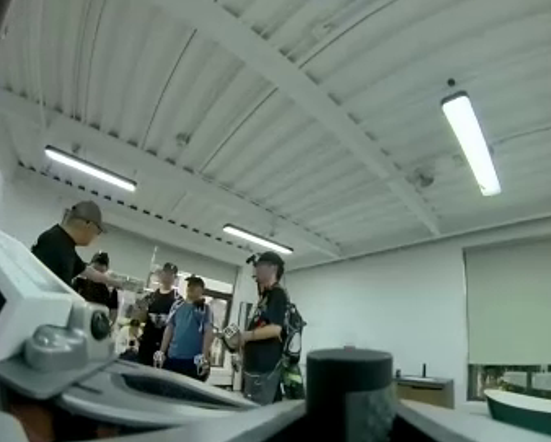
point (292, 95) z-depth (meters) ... 1.72
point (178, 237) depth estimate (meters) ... 4.74
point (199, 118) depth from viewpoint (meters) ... 2.36
